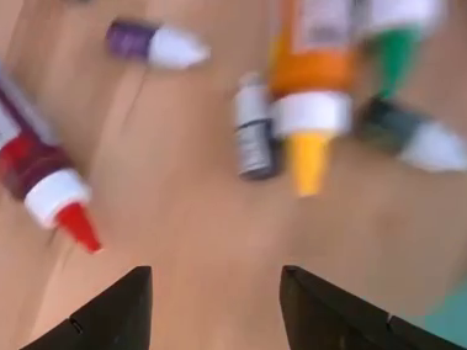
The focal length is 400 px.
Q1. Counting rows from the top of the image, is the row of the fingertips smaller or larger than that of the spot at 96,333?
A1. smaller

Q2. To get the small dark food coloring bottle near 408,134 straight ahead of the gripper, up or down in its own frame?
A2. up

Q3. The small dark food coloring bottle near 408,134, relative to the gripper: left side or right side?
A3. right

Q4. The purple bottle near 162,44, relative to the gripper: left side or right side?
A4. left

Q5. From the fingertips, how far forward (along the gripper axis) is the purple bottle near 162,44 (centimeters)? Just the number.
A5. 11.1

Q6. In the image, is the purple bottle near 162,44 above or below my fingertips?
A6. above

